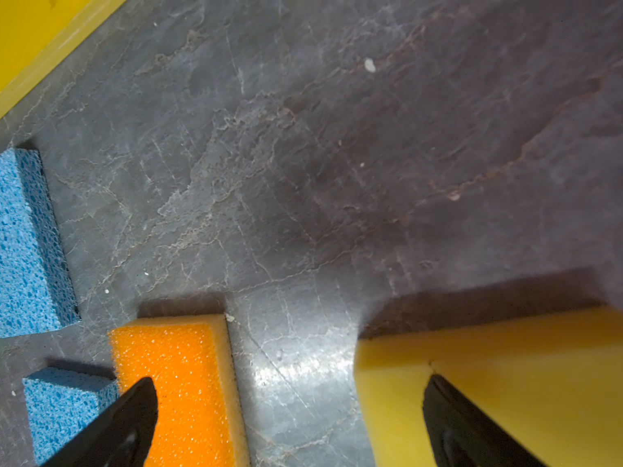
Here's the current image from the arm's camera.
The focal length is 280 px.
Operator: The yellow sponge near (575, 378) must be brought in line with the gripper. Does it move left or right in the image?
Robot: Left.
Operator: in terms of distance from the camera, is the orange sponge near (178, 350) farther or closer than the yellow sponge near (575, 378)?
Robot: Farther.
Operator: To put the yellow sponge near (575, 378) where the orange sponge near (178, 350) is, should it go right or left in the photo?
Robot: Left.
